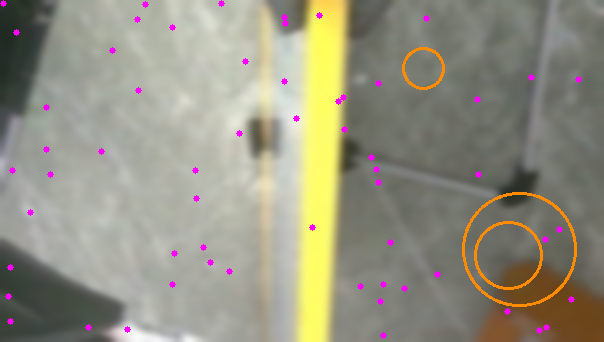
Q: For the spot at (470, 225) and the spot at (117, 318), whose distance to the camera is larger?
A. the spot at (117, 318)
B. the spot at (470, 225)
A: B
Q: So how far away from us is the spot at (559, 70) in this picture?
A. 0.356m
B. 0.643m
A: A
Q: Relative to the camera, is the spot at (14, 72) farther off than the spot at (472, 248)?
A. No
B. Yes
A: B
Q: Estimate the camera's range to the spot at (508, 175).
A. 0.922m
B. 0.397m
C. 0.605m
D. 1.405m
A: B
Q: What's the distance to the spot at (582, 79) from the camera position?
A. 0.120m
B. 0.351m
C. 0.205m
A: B
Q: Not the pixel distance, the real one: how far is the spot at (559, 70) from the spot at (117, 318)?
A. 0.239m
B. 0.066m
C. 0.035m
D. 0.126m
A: A
